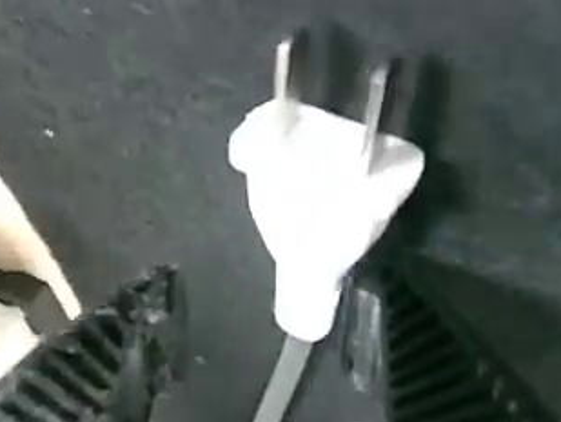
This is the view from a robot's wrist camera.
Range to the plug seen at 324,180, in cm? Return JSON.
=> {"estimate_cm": 11.5}
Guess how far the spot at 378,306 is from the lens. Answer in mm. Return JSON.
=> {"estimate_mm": 121}
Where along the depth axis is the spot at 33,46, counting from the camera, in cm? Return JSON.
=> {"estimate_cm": 13.7}
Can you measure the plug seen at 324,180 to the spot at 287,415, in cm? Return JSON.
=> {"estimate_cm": 6.6}
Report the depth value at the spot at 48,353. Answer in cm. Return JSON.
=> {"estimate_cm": 10.7}
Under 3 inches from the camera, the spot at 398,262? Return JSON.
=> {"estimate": false}
